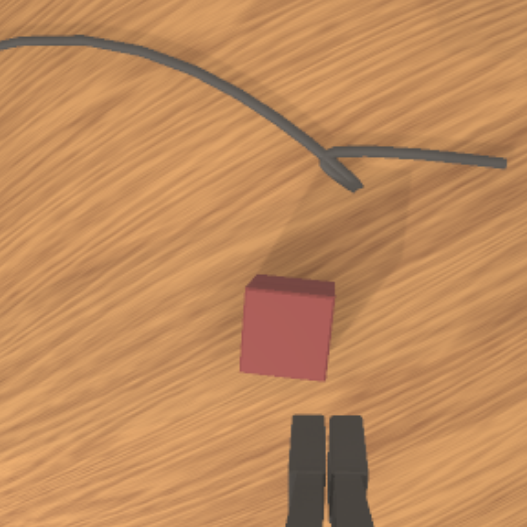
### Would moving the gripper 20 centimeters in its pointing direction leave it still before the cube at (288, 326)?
No.

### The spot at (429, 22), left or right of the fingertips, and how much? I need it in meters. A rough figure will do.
0.06 meters to the right.

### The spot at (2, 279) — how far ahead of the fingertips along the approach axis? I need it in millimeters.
172 millimeters.

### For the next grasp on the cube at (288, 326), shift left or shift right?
Left.

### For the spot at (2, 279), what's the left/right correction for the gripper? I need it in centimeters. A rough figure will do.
20 centimeters to the left.

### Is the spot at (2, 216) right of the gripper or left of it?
Left.

